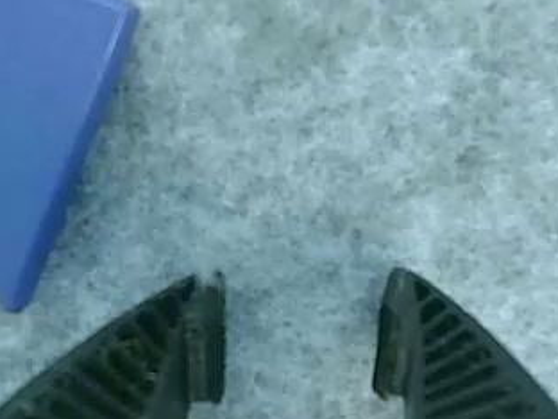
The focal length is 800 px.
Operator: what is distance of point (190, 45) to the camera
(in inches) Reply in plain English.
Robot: 4.5 in or so.
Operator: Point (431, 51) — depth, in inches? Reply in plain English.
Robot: Close to 4.5 in.
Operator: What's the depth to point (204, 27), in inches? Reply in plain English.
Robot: Around 4.5 in.
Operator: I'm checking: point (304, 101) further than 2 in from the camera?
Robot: yes
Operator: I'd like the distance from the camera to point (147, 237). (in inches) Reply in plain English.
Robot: I'd estimate 4.7 in.
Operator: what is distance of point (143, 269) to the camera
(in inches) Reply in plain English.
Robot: Looks like 4.7 in.
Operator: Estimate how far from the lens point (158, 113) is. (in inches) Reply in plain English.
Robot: Roughly 4.6 in from the viewpoint.
